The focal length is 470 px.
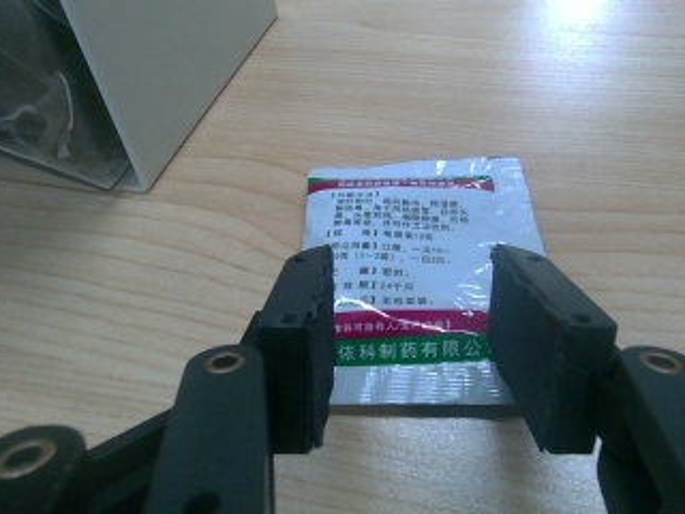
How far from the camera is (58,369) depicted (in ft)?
0.456

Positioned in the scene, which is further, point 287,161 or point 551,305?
point 287,161

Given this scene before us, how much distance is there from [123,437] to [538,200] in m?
0.129

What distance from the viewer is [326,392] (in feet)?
0.280

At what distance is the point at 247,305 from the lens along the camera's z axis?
140 mm

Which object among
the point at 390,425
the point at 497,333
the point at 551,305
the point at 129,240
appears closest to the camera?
the point at 551,305

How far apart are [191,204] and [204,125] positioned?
44 mm

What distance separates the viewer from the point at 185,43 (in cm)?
18.0

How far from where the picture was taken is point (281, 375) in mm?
74

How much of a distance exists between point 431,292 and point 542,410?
0.053m

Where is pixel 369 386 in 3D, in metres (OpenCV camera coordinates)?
(0.007, 0.032, 0.116)

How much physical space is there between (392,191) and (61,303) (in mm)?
111

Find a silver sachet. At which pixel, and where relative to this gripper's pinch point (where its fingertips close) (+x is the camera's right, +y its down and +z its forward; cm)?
(407, 215), offset (0.3, -1.9, 2.8)

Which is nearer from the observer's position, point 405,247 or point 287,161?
point 405,247

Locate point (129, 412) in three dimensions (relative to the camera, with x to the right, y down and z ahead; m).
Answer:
(-0.056, 0.041, 0.127)

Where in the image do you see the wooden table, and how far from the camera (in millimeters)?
[671, 161], 144 millimeters

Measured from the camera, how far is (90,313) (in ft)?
0.486

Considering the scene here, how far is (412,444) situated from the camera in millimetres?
110

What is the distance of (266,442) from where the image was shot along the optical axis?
0.055m
